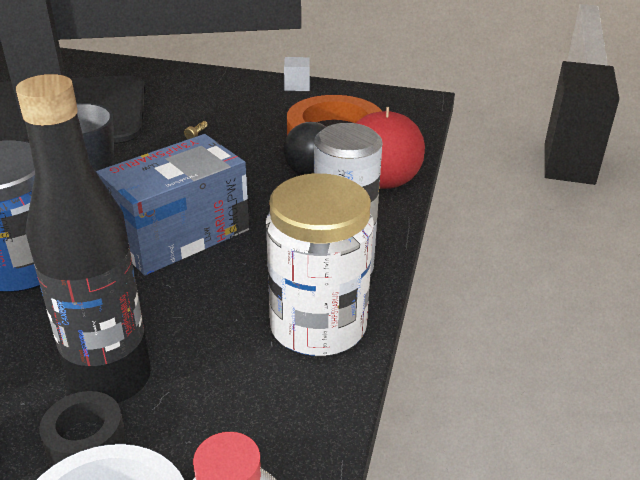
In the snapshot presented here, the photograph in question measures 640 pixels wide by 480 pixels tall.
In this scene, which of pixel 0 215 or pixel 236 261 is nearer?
pixel 0 215

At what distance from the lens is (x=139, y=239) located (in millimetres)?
615

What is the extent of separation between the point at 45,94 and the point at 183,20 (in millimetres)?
473

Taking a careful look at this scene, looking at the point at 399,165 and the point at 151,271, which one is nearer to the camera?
the point at 151,271

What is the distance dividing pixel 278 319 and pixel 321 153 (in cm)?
13.0

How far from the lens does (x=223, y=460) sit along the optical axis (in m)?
0.331

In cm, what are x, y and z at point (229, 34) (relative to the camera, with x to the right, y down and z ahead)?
(-41.8, -94.9, 337.9)

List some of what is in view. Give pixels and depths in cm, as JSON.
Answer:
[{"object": "bottle", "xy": [80, 250], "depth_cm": 44.1}, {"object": "jar", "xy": [319, 263], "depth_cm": 50.2}]

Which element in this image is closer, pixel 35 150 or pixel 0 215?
pixel 35 150

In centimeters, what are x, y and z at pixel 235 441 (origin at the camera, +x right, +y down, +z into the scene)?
(-3.9, 9.4, 34.0)

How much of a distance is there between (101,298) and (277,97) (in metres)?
0.519

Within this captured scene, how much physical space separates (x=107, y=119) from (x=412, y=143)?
0.298 m

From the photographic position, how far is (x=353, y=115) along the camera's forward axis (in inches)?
34.28

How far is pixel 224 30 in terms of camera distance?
2.797 ft

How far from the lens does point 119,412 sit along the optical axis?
1.611ft

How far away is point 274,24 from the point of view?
85.8 cm

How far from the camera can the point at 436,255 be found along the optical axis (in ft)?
6.693

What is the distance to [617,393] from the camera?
163.7cm
